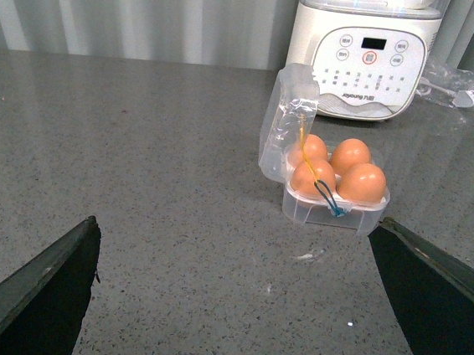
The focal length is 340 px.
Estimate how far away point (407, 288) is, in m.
0.085
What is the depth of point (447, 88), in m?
0.660
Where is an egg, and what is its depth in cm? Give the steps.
Pixel: (363, 183)
Endpoints: (360, 201), (363, 164)
Apparent span = √((363 - 360)² + (201 - 164)²) = 37 px
True span ≈ 3.5 cm
Depth = focal length × true span / apparent span = 340 × 3.5 / 37 = 32.2 cm
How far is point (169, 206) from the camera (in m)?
0.345
